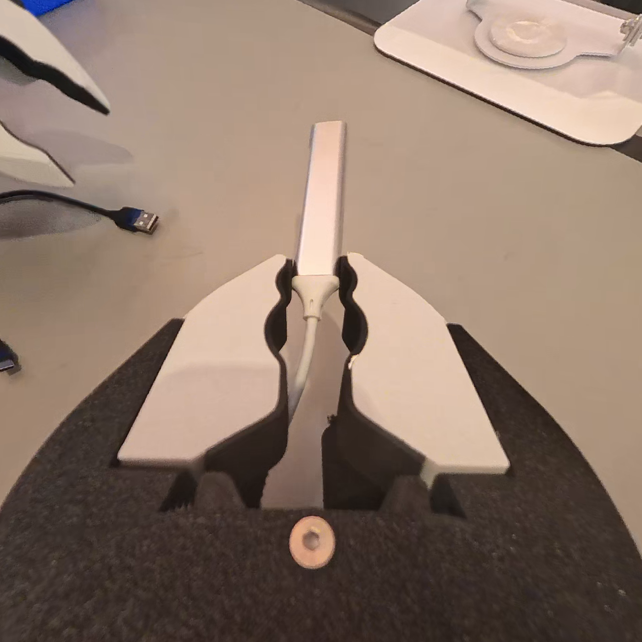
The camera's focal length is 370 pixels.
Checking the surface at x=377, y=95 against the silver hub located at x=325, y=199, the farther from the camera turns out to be the surface at x=377, y=95.
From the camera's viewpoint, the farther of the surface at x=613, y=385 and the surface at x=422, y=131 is the surface at x=422, y=131.
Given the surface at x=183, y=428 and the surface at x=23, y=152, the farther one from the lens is the surface at x=23, y=152.
